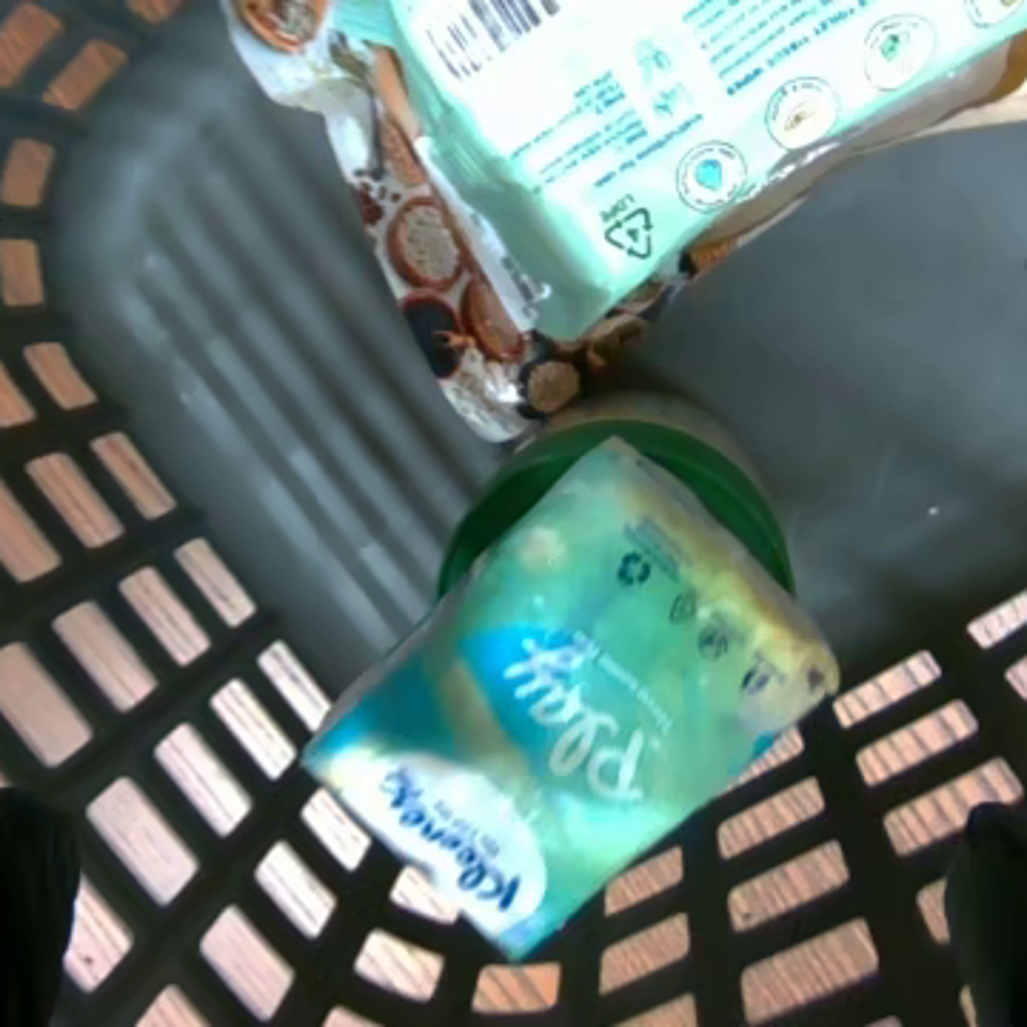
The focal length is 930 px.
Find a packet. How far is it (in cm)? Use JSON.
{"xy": [603, 674], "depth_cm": 14.0}
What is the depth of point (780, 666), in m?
0.14
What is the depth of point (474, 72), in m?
0.17
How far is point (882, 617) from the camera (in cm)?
23.8
